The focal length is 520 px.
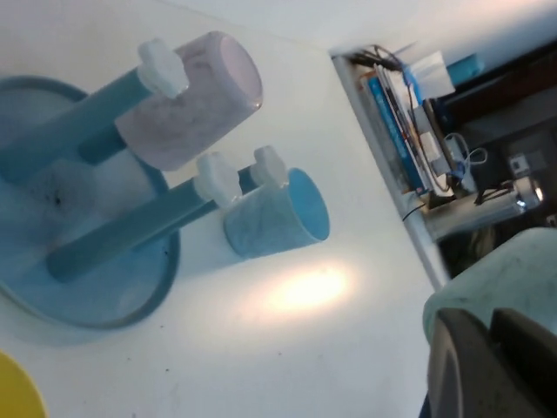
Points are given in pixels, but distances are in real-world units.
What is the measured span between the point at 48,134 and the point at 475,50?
6.306 ft

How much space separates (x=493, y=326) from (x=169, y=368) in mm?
343

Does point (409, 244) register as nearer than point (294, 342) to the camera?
No

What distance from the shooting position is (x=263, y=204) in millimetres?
519

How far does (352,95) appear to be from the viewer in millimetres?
1204

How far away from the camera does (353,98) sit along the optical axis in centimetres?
120.2

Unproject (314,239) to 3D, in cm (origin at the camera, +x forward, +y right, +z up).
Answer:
(51.2, 3.8, -2.2)

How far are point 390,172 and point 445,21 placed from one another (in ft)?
1.492

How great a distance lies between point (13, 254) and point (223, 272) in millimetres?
215

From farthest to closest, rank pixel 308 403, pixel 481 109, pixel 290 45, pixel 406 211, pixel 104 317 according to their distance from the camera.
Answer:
pixel 481 109
pixel 406 211
pixel 290 45
pixel 308 403
pixel 104 317

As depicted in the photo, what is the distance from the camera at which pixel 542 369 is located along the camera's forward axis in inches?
3.58

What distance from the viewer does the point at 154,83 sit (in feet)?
0.992

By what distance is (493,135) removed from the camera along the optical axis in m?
2.836

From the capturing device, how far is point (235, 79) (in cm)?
36.5

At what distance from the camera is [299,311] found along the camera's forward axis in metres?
0.611

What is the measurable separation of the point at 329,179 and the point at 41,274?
576 millimetres

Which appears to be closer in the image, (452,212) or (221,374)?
(221,374)

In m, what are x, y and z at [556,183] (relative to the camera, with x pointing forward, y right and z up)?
(2.624, 1.392, 0.163)

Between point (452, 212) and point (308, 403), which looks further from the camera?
point (452, 212)

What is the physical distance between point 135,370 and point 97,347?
0.115 feet

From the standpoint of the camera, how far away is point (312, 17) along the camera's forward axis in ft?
3.058

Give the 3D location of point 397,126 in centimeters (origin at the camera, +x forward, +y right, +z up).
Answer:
(122.0, 28.2, 20.7)

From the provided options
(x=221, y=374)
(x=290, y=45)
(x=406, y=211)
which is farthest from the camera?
(x=406, y=211)
